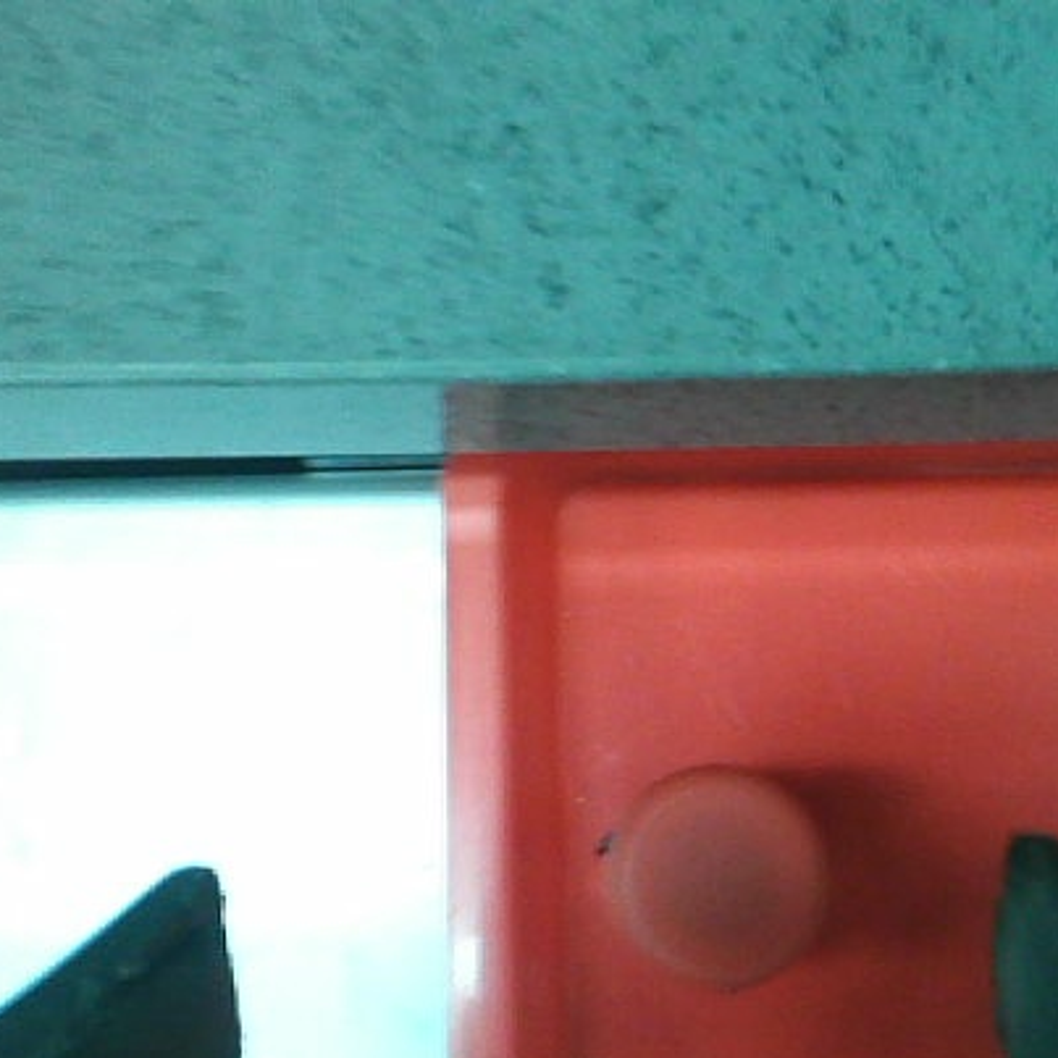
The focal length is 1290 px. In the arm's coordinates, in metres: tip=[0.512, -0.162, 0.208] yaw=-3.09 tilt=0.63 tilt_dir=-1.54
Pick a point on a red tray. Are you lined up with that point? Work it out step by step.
Red tray: at (500, 791)
Spot straight below the gripper: (622, 958)
Error right in the image ≈ -0.024 m
Error up in the image ≈ 0.032 m
Image right, in the arm's axes = (cos(yaw), sin(yaw)) = (cos(-3.09), sin(-3.09)) = (-0.999, -0.052)
Image up, in the arm's axes = (-sin(yaw), cos(yaw)) = (0.052, -0.999)
Move = error right × image right + error up × image up = -0.024 × (-0.999, -0.052) + 0.032 × (0.052, -0.999) = (0.026, -0.031) m
Goal = tip + move = (0.512, -0.162) + (0.026, -0.031) = (0.538, -0.193) m
Length of the move = √(0.026² + (-0.031)²) = 0.040 m
Lined up (within 0.02 m)? 0.040 ≥ 0.02, so no
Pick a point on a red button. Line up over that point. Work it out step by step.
Red button: at (723, 875)
Spot straight below the gripper: (622, 958)
Error right in the image ≈ 0.017 m
Error up in the image ≈ 0.012 m
Image right, in the arm's axes = (cos(yaw), sin(yaw)) = (cos(-3.09), sin(-3.09)) = (-0.999, -0.052)
Image up, in the arm's axes = (-sin(yaw), cos(yaw)) = (0.052, -0.999)
Move = error right × image right + error up × image up = 0.017 × (-0.999, -0.052) + 0.012 × (0.052, -0.999) = (-0.016, -0.013) m
Goal = tip + move = (0.512, -0.162) + (-0.016, -0.013) = (0.496, -0.175) m
Length of the move = √((-0.016)² + (-0.013)²) = 0.021 m
Lined up already (within 0.02 m)? 0.021 ≥ 0.02, so no
